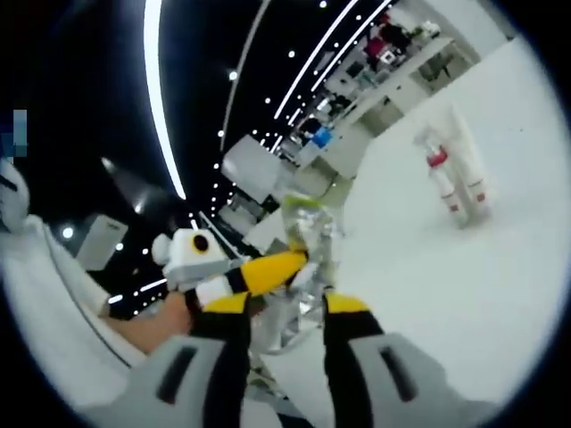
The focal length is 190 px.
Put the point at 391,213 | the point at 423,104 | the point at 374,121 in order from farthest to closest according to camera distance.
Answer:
the point at 374,121 → the point at 423,104 → the point at 391,213

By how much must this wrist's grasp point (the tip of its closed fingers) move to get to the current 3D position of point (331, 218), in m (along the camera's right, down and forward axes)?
(0.020, -0.051, 0.001)

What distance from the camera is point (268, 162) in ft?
15.524

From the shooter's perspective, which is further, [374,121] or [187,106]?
[374,121]

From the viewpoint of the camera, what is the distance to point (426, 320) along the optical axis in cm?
17.6

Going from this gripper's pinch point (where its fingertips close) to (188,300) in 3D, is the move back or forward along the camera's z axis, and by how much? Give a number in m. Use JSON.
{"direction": "forward", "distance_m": 0.026}

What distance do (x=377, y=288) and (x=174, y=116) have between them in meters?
3.267

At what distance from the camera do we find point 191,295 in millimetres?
155

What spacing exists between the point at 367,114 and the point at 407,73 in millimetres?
1355

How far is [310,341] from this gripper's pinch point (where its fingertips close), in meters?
0.333

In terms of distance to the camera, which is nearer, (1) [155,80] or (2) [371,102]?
(1) [155,80]

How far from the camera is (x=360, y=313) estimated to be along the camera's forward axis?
8.1 centimetres

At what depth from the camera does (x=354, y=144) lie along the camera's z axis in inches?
99.20

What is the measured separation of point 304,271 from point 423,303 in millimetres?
233

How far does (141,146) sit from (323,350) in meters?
3.074

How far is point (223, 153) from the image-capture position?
15.581ft

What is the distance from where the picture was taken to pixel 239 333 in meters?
0.067

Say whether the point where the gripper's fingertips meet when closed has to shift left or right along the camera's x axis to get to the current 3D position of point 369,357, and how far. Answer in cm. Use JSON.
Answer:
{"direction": "right", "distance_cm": 2.0}

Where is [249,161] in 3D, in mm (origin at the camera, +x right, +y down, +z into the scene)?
(-957, -1292, 4679)

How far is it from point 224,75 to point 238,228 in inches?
156.75

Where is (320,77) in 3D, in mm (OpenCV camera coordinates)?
(1002, -3910, 4342)

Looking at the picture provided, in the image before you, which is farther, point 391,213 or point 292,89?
point 292,89

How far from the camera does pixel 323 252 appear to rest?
0.123 meters

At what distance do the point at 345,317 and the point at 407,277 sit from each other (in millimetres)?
270

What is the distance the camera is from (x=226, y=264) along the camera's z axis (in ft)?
0.667

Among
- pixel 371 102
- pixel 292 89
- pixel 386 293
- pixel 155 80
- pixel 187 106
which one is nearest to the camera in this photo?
pixel 386 293

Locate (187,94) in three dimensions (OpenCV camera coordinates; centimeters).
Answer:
(-151.7, -179.9, 217.3)
